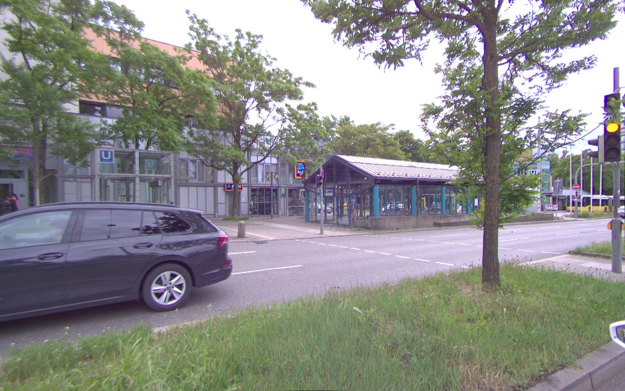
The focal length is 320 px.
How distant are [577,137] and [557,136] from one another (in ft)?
0.72

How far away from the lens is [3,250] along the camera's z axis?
3.52 m

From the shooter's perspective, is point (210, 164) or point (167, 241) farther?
point (210, 164)

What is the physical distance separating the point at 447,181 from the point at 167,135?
14285 mm

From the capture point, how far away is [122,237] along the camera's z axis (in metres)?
4.20

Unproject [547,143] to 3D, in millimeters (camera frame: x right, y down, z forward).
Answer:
(3041, -687, 4198)

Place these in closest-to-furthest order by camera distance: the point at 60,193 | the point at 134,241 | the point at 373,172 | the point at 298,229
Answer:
the point at 134,241, the point at 298,229, the point at 373,172, the point at 60,193

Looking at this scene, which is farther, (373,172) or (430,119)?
(373,172)

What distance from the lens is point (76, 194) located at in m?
23.4

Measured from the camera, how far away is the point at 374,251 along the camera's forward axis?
9760 millimetres

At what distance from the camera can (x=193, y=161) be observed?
2844 centimetres

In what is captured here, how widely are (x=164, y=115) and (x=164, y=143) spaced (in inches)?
99.5

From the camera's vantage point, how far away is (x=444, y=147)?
17.8ft

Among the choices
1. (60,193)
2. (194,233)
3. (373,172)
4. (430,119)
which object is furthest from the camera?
(60,193)

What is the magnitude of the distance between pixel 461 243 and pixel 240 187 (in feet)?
75.6

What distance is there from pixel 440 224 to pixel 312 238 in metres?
11.2

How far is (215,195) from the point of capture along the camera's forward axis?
2937 centimetres

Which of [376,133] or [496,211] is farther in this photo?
[376,133]

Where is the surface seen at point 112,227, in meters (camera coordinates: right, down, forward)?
(-2.82, 0.40, 4.46)

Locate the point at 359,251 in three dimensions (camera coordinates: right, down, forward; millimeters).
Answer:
(1341, 1550, 9722)

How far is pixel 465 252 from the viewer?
954 cm

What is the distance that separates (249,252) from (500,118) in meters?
7.36

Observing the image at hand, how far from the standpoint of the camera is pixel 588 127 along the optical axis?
382 centimetres
